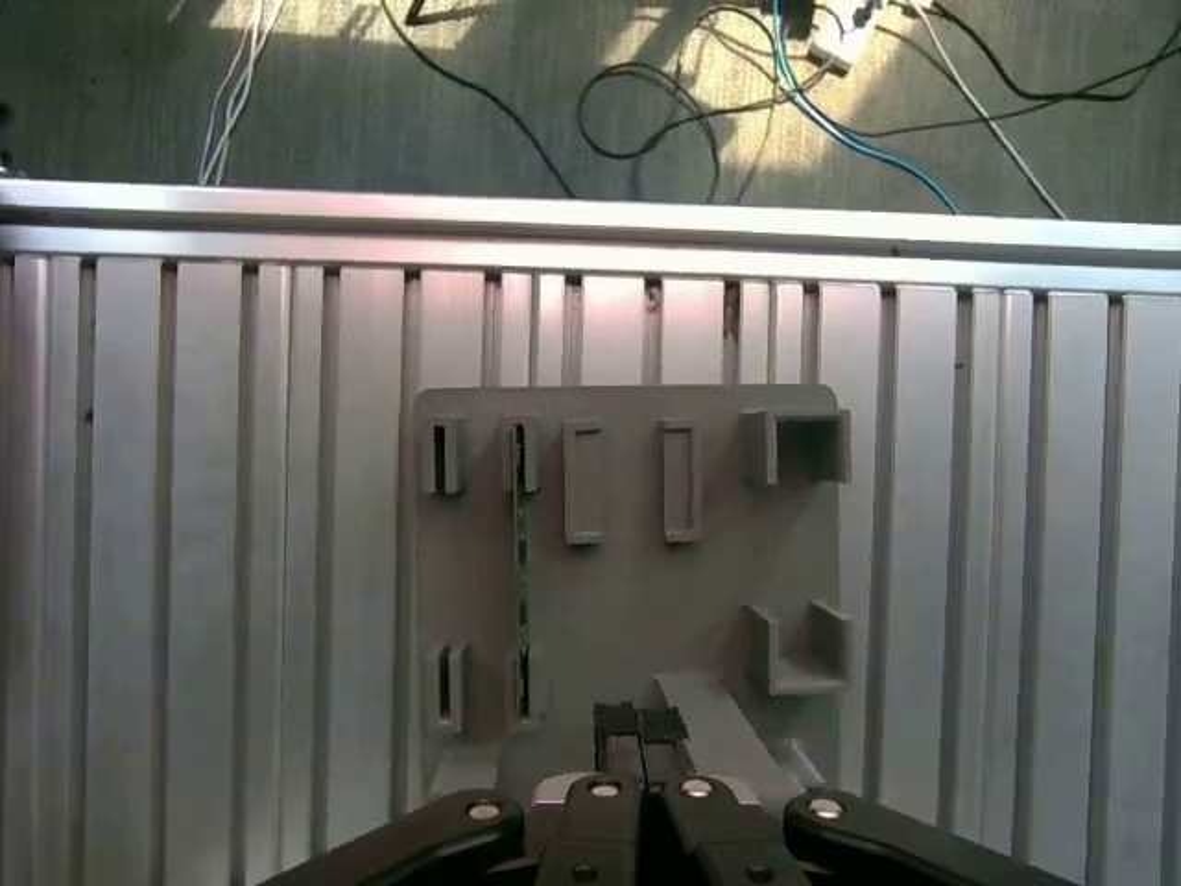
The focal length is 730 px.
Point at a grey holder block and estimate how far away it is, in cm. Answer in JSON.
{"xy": [801, 659], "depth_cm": 35.0}
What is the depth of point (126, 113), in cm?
117.5
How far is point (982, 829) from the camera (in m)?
0.371
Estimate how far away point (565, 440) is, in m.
0.344
